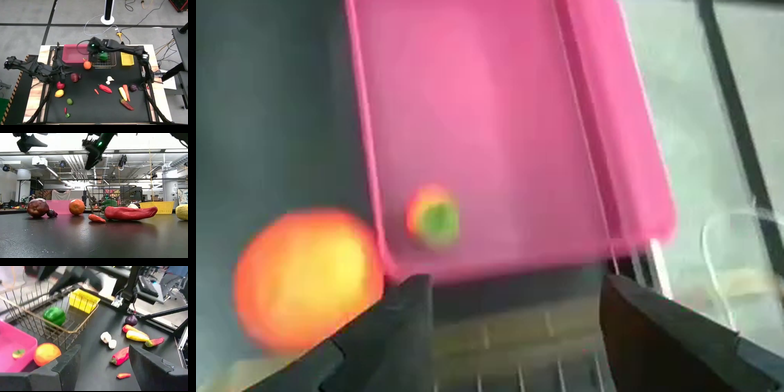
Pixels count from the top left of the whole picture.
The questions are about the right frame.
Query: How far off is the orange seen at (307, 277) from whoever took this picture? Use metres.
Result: 0.238m.
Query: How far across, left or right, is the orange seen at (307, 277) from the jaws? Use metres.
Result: 0.093m to the left.
